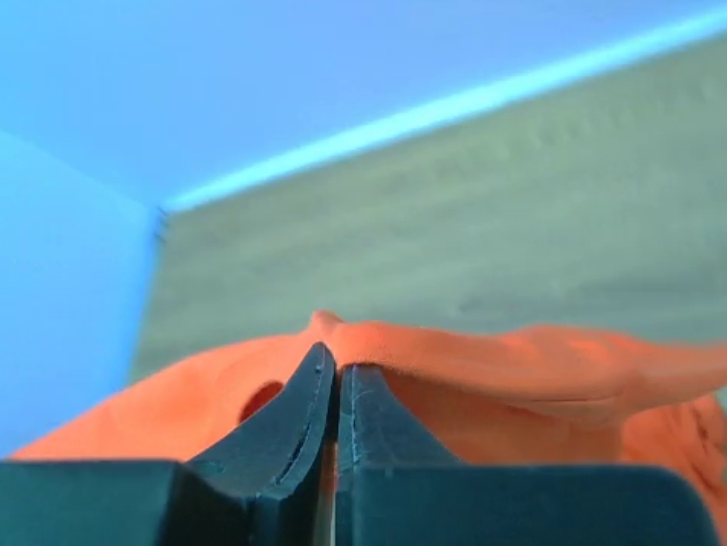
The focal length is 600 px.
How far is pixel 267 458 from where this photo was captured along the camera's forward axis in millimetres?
77

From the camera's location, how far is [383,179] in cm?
77.4

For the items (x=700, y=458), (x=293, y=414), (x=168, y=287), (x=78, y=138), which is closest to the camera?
(x=293, y=414)

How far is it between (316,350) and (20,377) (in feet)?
2.772

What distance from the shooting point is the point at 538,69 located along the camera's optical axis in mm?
640

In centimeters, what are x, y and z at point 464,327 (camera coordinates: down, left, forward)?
(5.5, -10.2, 61.0)

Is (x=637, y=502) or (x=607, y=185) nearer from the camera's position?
(x=637, y=502)

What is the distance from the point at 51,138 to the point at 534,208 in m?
0.698

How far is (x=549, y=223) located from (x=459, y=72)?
19.7 centimetres

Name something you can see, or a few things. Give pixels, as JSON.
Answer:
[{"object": "shirt", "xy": [531, 363]}]

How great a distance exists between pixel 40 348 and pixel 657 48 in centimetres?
86.2

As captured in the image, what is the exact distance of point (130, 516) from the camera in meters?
0.032

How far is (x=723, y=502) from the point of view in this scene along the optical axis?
1.353 ft

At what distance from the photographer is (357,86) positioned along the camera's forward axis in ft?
2.301

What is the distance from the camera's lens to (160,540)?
31 millimetres

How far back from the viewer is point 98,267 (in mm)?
942

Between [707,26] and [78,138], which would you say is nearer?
[707,26]

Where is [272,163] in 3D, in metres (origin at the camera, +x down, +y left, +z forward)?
(-0.158, 0.133, 0.877)
